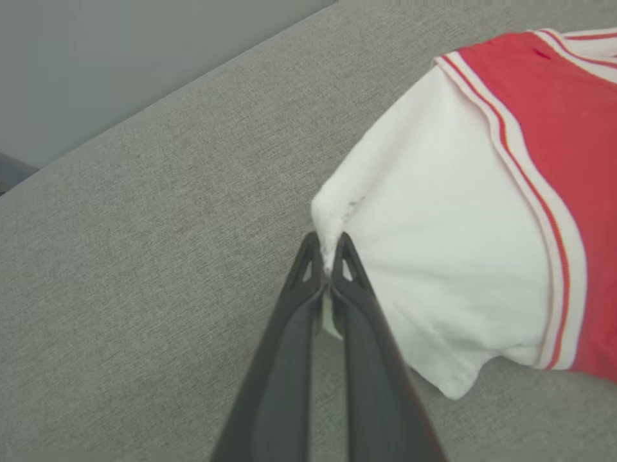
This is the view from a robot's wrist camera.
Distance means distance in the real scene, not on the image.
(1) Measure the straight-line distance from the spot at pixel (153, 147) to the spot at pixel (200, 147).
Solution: About 1.5 inches apart.
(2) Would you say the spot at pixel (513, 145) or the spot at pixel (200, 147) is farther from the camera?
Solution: The spot at pixel (200, 147) is the more distant one.
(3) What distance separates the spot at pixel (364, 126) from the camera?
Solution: Approximately 7.6 inches.
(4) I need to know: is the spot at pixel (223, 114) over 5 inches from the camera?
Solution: Yes.
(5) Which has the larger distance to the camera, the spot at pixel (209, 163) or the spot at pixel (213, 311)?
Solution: I think the spot at pixel (209, 163).
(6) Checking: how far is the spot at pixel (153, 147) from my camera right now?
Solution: Roughly 8.5 inches from the viewpoint.
